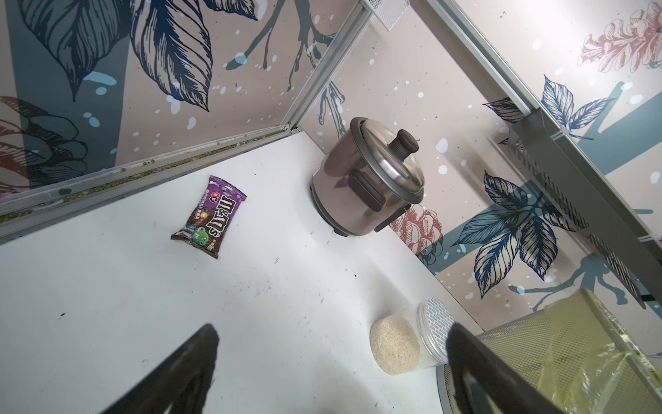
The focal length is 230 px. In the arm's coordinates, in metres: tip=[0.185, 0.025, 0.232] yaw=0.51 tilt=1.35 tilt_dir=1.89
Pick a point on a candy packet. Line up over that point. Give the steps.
Candy packet: at (209, 217)
Going straight down, the gripper lands at: (175, 407)
Offset right in the picture ≈ -0.045 m, ignoring height (the point only appears right of the landing spot because of the viewpoint)
Offset up in the picture ≈ 0.189 m
Picture right, in the arm's axes = (cos(yaw), sin(yaw)) = (cos(0.51), sin(0.51)) = (0.873, 0.488)
Picture up, in the arm's axes = (-sin(yaw), cos(yaw)) = (-0.488, 0.873)
Move = offset right × picture right + offset up × picture up = -0.045 × (0.873, 0.488) + 0.189 × (-0.488, 0.873) = (-0.132, 0.143) m
New position = tip + move = (0.185, 0.025) + (-0.132, 0.143) = (0.053, 0.168) m
Length of the move = √((-0.132)² + 0.143²) = 0.195 m
Lined up already (within 0.02 m)? 0.195 ≥ 0.02, so no
